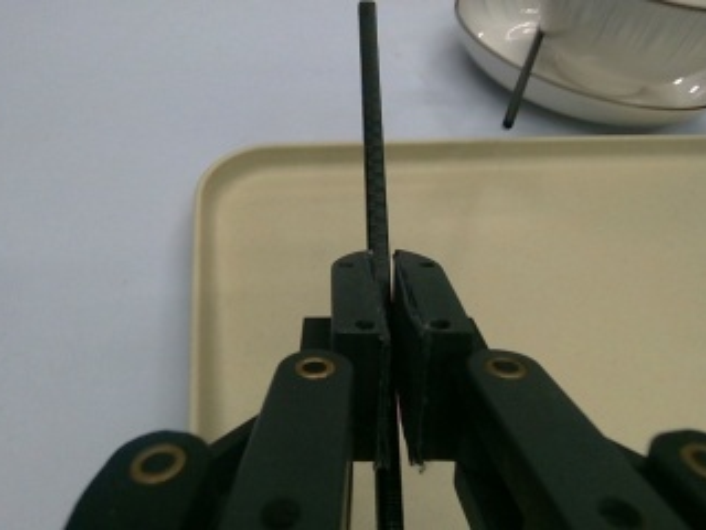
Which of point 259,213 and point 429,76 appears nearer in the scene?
point 259,213

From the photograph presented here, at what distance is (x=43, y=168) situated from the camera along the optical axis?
214 millimetres

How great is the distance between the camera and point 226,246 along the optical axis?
0.638 ft

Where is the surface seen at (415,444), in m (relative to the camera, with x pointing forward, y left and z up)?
(0.079, -0.010, -0.030)

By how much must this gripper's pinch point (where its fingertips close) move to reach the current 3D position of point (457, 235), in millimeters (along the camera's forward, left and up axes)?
(102, -42, 21)

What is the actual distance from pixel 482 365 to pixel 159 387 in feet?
0.394

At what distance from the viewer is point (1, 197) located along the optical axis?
0.656 ft

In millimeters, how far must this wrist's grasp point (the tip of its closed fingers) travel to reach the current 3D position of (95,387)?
102

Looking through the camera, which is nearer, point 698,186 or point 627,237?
point 627,237

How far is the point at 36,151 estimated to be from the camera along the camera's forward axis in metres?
0.222

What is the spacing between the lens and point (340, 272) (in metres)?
0.094

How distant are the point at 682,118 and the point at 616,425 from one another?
0.635 ft

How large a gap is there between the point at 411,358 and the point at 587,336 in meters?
0.136

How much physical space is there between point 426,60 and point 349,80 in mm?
64

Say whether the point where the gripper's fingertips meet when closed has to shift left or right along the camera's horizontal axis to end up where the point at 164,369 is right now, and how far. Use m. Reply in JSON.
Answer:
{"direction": "left", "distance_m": 0.069}

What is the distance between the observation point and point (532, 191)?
243 mm

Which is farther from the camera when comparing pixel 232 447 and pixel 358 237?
pixel 358 237

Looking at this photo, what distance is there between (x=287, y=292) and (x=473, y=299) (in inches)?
2.91

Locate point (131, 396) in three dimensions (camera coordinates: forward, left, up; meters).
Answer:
(0.152, 0.072, -0.043)

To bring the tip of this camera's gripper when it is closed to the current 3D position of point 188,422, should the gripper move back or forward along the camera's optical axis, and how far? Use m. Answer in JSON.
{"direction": "forward", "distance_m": 0.035}

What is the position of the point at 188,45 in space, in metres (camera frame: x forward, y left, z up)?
(0.304, 0.107, 0.142)

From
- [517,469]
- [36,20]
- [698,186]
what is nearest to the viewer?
[517,469]

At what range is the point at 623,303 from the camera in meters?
0.203

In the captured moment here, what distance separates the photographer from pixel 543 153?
256 millimetres

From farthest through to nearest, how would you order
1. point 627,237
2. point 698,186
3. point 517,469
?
point 698,186
point 627,237
point 517,469

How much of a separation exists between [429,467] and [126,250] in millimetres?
140

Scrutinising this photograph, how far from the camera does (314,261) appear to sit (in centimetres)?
19.6
